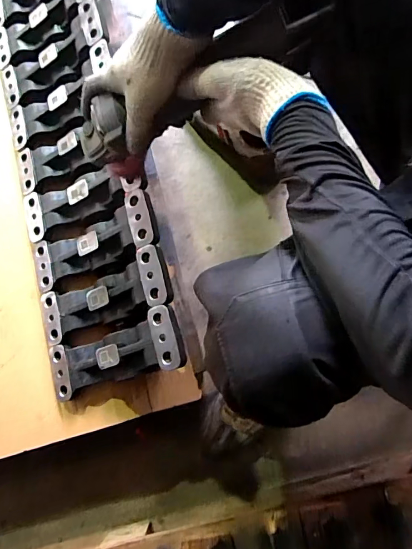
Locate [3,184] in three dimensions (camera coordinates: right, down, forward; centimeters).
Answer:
(-34.7, -15.7, 67.5)

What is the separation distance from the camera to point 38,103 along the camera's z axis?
2.132 feet

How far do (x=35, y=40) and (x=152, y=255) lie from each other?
454mm

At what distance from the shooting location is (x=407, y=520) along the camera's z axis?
2.088ft

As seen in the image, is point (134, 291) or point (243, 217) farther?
point (243, 217)

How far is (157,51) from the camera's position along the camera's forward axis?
0.364m

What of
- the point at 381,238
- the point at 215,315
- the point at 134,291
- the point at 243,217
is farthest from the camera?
the point at 243,217

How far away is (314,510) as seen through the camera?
0.610 m

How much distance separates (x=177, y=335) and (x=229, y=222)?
346mm

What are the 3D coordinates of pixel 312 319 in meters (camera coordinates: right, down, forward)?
(0.076, 0.031, 0.287)

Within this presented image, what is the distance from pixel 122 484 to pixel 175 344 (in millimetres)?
369

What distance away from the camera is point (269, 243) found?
796 millimetres

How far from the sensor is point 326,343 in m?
0.285

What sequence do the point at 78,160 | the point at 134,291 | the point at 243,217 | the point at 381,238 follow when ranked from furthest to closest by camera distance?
the point at 243,217 → the point at 78,160 → the point at 134,291 → the point at 381,238

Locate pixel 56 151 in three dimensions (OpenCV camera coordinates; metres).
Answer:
(-0.238, -0.197, 0.625)

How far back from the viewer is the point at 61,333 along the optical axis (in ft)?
1.955

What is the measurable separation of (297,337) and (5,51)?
0.721m

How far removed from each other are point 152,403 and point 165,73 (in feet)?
1.488

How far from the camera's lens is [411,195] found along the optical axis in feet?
1.425

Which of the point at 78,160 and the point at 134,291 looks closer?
the point at 134,291

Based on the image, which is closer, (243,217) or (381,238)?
(381,238)

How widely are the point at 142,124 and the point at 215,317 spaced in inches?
9.39

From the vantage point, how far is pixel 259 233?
2.614 feet
